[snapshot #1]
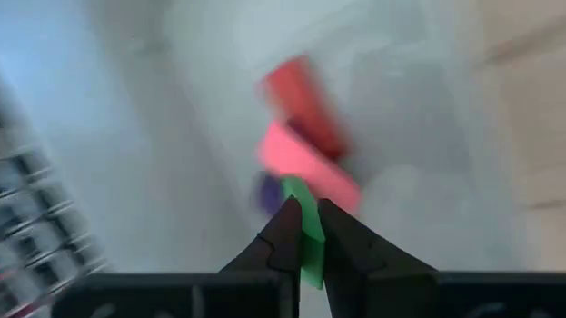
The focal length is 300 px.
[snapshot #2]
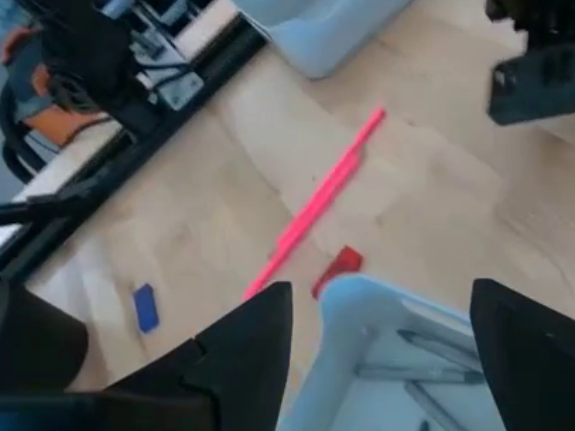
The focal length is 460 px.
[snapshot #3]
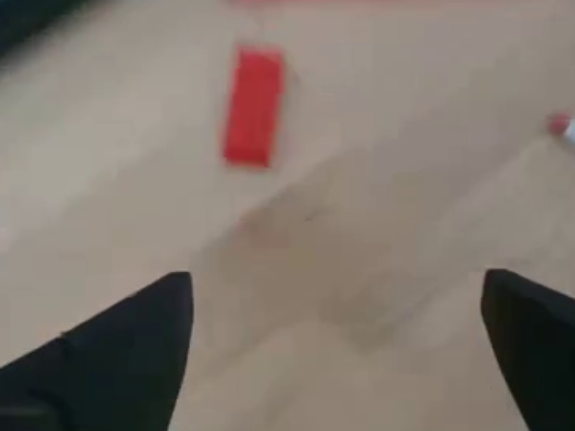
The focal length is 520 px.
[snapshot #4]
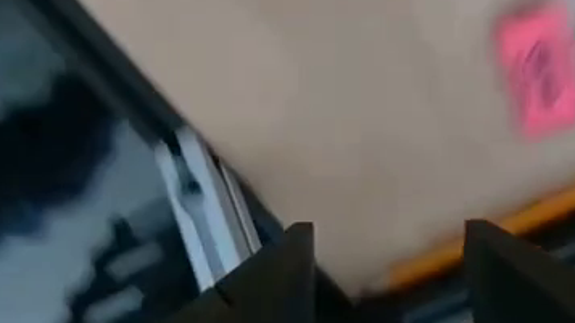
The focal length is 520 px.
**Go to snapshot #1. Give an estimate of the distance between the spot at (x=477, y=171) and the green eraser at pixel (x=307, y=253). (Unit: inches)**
3.1 in

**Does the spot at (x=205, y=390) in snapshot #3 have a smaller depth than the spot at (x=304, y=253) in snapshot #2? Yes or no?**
yes

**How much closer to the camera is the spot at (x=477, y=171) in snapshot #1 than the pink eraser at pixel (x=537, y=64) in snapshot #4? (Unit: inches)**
2.3 in

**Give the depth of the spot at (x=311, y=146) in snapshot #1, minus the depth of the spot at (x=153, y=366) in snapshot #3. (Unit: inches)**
1.6 in

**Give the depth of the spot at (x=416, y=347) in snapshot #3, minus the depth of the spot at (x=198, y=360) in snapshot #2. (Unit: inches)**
6.2 in

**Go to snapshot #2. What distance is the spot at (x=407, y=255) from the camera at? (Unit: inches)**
13.4 in

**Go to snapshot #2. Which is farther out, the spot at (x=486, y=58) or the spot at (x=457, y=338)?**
the spot at (x=486, y=58)

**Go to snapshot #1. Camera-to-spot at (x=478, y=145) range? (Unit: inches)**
4.4 in

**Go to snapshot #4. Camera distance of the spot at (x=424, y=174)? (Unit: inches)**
8.1 in

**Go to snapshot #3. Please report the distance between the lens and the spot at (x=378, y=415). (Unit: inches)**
8.8 in

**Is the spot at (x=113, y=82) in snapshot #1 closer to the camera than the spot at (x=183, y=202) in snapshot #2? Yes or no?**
yes

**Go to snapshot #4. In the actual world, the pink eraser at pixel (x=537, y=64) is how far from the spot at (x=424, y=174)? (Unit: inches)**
2.3 in

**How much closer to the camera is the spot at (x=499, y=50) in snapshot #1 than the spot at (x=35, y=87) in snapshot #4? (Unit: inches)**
3.7 in

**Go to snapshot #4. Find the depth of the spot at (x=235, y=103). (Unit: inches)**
7.6 in

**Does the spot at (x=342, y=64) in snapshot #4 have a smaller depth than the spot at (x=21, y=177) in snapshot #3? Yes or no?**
yes

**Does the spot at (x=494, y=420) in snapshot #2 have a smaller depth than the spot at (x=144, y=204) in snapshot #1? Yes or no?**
no

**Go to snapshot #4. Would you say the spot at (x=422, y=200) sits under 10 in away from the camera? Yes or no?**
yes

